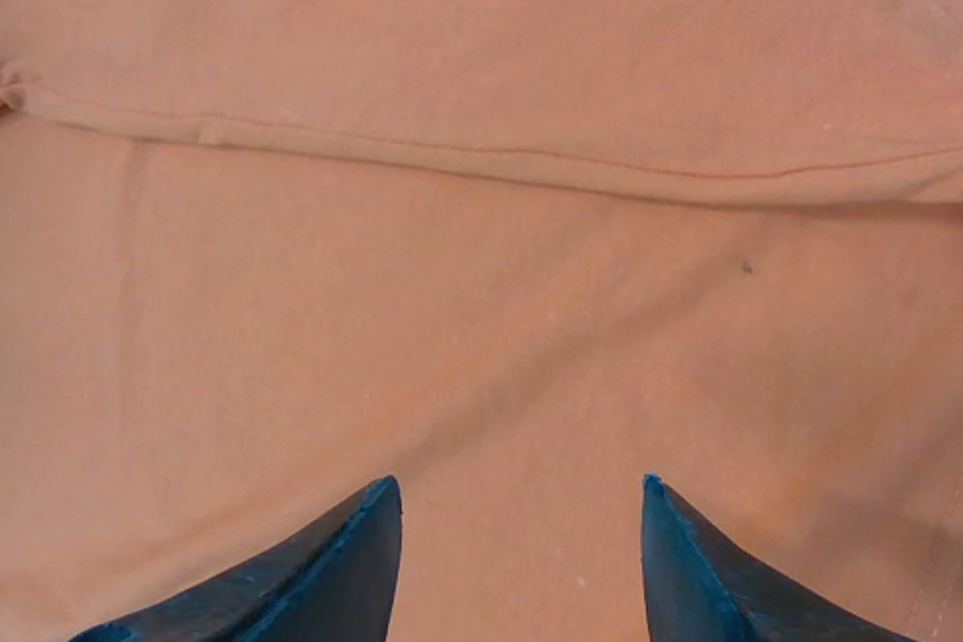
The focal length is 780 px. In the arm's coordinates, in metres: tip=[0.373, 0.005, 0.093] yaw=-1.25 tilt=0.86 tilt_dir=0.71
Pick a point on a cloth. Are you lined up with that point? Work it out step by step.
Cloth: pixel (776, 225)
Going straight down, the gripper lands at: (642, 442)
Gap right in the picture ≈ 0.036 m
Gap up in the picture ≈ 0.060 m
Picture right, in the arm's axes = (cos(yaw), sin(yaw)) = (cos(-1.25), sin(-1.25)) = (0.315, -0.949)
Picture up, in the arm's axes = (-sin(yaw), cos(yaw)) = (0.949, 0.315)
Move = gap right · picture right + gap up · picture up = 0.036 · (0.315, -0.949) + 0.060 · (0.949, 0.315) = (0.068, -0.015) m
Target = tip + move = (0.373, 0.005) + (0.068, -0.015) = (0.441, -0.010) m
Distance to move = √(0.068² + (-0.015)²) = 0.070 m
Lined up (within 0.02 m)? 0.070 ≥ 0.02, so no
